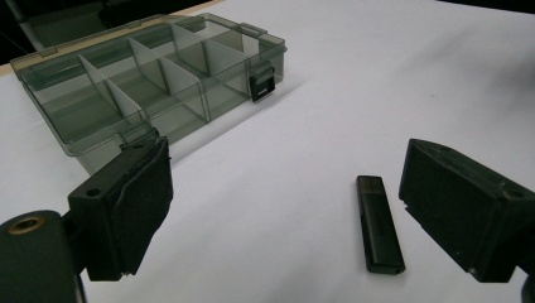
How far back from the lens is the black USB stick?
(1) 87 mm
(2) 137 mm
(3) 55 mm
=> (2)
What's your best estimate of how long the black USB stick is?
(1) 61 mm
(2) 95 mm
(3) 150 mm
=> (1)
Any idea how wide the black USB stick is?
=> 17 mm.
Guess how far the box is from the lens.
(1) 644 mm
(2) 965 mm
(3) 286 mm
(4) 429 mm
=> (3)
